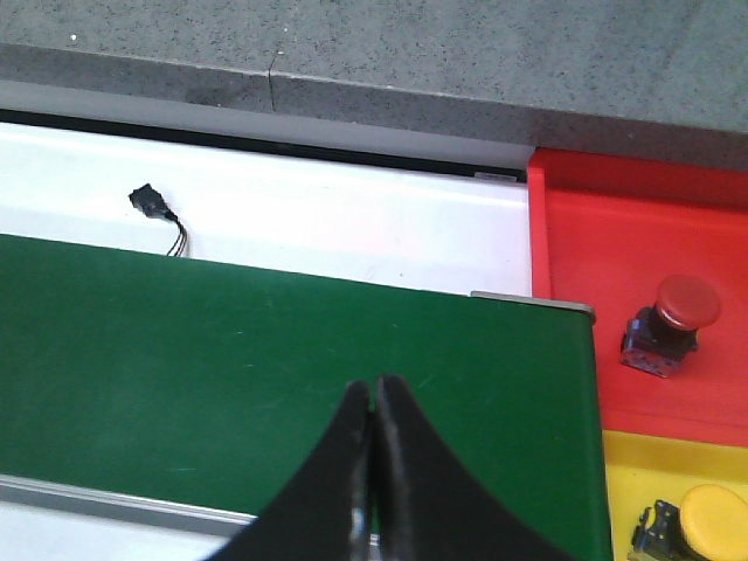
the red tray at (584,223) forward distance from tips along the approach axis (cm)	36.8
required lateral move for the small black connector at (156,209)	left
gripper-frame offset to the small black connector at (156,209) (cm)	left 17.8, down 5.1, forward 36.5
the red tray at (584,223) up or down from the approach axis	down
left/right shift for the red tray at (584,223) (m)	right 0.180
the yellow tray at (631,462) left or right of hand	right
